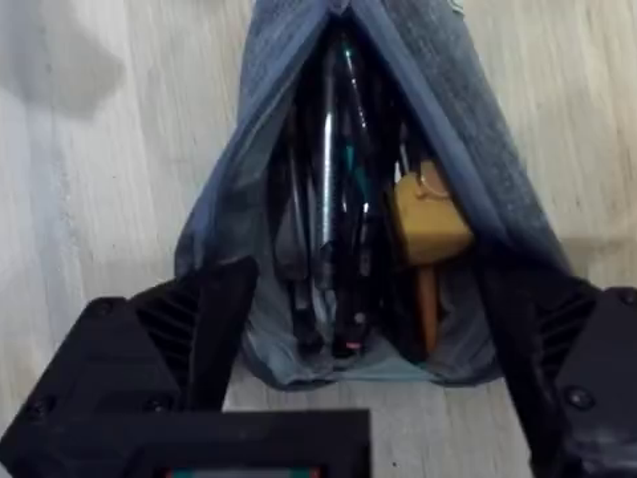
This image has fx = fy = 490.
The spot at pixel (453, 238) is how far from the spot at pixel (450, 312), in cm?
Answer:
Around 4cm, point to point.
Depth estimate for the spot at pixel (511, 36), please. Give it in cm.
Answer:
Estimated at 23cm.
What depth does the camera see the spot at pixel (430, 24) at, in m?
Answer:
Somewhere near 0.18m.
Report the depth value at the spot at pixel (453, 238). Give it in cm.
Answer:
21cm, roughly.
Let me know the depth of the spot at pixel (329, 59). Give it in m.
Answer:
Estimated at 0.21m.
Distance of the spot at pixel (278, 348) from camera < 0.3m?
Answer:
yep
